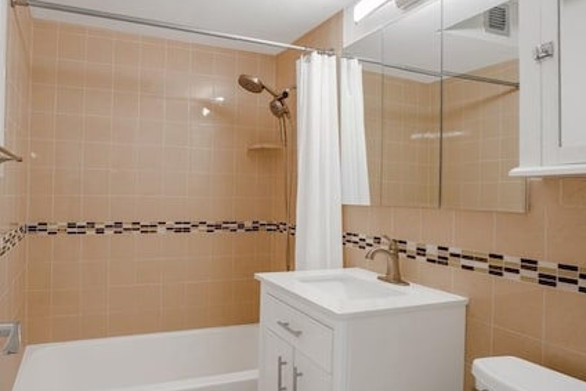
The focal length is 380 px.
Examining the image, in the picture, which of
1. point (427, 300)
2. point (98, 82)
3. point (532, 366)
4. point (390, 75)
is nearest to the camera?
point (532, 366)

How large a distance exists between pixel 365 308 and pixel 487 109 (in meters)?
0.84

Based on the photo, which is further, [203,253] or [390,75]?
[203,253]

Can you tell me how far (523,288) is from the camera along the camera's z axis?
134 cm

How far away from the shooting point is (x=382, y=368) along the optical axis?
51.1 inches

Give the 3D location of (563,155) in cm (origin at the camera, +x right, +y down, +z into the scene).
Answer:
(71, -11, 112)

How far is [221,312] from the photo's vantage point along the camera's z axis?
8.69ft

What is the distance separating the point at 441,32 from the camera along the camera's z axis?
5.37 feet

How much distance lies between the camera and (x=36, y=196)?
2.09m

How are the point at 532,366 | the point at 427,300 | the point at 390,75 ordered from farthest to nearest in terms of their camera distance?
the point at 390,75 → the point at 427,300 → the point at 532,366

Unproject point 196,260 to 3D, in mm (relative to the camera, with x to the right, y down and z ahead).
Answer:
(-677, 450, 2568)

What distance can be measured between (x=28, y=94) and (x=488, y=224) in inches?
92.7

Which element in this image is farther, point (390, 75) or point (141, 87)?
point (141, 87)

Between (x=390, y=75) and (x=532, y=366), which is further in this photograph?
(x=390, y=75)

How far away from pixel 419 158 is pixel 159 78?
1703 mm

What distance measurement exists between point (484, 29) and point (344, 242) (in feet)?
3.78

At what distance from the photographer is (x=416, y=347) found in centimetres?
137

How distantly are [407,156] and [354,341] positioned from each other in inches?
36.3

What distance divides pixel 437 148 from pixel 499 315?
670 mm

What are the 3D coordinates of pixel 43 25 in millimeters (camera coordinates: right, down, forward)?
(-1508, -1027, 2095)

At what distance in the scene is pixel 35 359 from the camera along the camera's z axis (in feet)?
6.44

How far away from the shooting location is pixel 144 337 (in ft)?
7.71

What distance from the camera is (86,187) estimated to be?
2.23 m
